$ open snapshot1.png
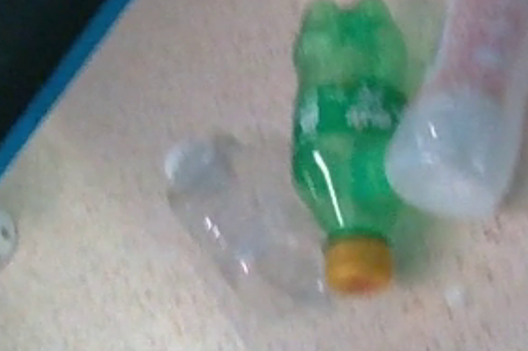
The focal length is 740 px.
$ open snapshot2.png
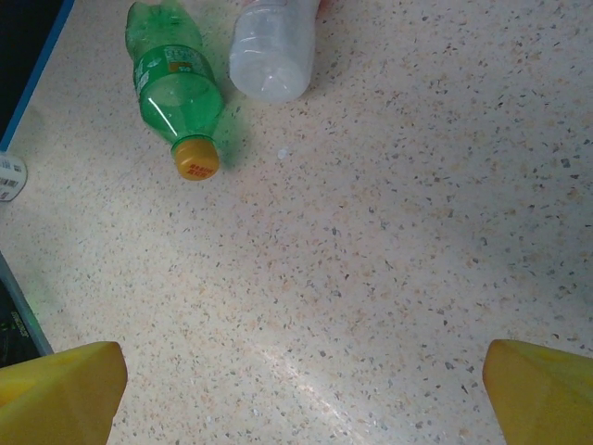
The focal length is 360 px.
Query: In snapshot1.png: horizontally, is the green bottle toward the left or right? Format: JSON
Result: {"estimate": "right"}
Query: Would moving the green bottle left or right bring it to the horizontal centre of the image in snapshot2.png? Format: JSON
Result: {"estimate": "right"}
